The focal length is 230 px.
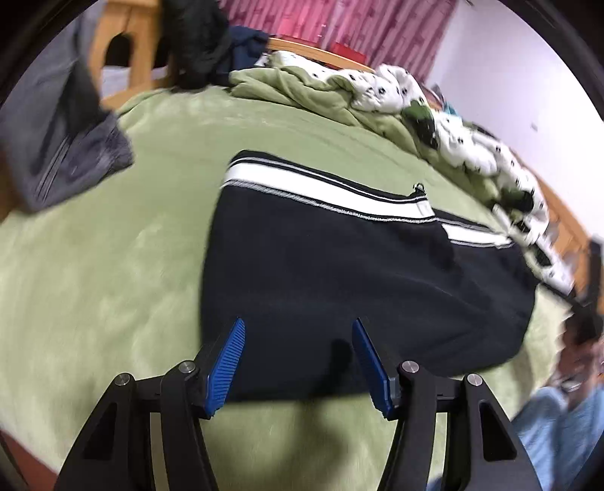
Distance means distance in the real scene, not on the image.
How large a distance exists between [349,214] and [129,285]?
228 millimetres

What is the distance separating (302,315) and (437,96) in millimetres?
2531

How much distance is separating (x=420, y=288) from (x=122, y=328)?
248 millimetres

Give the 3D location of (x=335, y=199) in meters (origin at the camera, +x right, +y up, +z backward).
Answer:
(0.043, 0.071, -0.259)

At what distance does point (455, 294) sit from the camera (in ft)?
0.693

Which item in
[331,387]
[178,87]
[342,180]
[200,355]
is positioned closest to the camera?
[200,355]

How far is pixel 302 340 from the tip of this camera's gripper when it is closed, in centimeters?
2.2

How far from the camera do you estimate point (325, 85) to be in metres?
0.598

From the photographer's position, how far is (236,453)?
0.096 metres

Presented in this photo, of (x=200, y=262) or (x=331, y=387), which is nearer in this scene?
(x=331, y=387)

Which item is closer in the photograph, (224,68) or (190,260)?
(190,260)

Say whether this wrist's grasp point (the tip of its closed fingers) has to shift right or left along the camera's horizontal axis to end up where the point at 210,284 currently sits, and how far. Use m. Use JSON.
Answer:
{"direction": "left", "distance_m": 0.062}

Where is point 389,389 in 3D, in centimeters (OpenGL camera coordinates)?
(3.1, -4.4, -6.6)

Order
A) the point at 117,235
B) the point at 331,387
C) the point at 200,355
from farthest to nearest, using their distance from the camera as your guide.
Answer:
the point at 117,235
the point at 331,387
the point at 200,355

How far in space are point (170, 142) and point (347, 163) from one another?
32.6cm

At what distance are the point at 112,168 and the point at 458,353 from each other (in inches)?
16.96

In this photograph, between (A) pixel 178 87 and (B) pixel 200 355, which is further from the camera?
(A) pixel 178 87

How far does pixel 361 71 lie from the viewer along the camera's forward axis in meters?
0.591

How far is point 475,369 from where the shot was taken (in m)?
0.155

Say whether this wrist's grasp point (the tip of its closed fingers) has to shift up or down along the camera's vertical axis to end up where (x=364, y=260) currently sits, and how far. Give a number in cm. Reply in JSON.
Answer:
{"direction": "up", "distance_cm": 3.6}

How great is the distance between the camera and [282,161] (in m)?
0.255

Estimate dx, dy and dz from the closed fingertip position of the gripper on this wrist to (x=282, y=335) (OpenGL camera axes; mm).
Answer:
(-10, -13, -13)

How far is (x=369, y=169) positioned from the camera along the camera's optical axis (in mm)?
436

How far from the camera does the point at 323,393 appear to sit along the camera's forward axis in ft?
0.437

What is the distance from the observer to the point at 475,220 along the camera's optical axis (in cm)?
52.8

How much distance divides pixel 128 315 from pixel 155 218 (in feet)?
0.345

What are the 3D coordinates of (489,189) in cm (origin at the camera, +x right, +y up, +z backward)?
(78.0, 29.5, -66.9)
